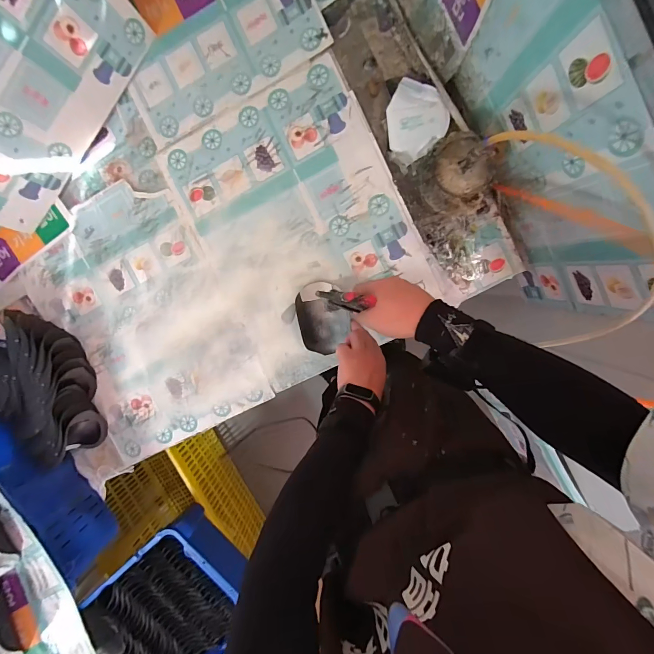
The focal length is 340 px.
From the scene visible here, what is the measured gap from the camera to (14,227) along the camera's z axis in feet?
2.26

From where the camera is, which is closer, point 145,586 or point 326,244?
point 326,244

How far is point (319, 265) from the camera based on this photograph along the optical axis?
2.209 ft

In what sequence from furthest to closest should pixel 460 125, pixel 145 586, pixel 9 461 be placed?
pixel 145 586
pixel 9 461
pixel 460 125

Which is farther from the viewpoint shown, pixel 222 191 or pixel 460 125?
pixel 222 191

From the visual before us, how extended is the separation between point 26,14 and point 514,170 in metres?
0.80

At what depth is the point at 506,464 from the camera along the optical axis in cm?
40.6

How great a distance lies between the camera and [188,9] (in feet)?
2.12

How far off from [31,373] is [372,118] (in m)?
0.82

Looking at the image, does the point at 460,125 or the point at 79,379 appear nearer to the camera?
the point at 460,125

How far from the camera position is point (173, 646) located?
110.6 centimetres

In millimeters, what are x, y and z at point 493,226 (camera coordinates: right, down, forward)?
(314, -190, 636)

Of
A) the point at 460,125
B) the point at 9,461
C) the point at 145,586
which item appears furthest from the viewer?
the point at 145,586

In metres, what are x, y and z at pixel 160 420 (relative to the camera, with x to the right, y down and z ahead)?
(-0.369, 0.207, 0.747)

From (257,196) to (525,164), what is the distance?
468mm

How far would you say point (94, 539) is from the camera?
0.73 meters

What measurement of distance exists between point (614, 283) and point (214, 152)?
27.94 inches

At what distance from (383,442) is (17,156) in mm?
806

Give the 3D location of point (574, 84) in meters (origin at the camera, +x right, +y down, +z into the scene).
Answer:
(0.278, -0.272, 0.379)

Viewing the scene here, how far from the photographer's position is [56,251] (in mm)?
725

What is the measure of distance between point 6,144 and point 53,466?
59.8cm

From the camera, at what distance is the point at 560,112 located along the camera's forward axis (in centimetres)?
41.5

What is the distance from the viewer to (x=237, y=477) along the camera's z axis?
4.970 ft
